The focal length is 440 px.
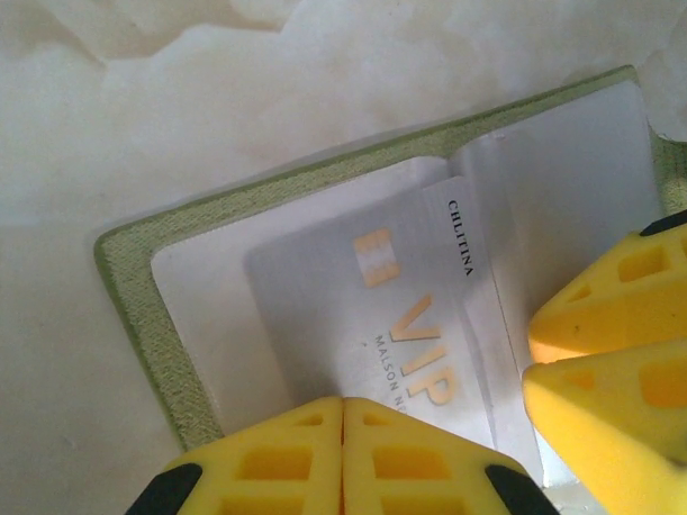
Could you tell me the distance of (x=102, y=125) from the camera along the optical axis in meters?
0.08

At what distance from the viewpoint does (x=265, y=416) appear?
0.299ft

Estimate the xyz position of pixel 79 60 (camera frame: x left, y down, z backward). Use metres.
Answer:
(0.045, -0.034, -0.074)

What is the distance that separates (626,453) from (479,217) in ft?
0.20

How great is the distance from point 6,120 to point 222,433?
0.07m

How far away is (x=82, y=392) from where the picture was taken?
0.250ft

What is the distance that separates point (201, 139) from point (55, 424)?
0.186 ft

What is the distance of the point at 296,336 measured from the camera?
0.09m

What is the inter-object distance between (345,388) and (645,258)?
77mm

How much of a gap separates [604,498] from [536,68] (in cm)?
10.6

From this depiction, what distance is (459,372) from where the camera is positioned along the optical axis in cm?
10.8

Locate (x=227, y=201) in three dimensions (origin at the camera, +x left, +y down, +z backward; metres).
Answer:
(0.023, -0.011, -0.086)

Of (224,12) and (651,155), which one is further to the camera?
(651,155)

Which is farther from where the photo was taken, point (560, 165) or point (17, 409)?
point (560, 165)

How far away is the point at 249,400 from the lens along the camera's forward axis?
8.9 cm

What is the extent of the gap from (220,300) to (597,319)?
0.08m

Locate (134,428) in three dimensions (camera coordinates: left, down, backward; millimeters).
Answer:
(38, 32, -80)

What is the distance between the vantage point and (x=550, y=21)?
124 mm

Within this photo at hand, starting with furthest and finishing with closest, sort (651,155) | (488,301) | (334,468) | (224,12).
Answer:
(651,155) > (488,301) > (224,12) > (334,468)

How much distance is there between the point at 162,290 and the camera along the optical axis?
82mm

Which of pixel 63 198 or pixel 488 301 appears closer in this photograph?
pixel 63 198

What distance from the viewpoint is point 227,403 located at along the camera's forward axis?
0.287ft

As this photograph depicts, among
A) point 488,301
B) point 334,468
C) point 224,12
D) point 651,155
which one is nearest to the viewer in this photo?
point 334,468
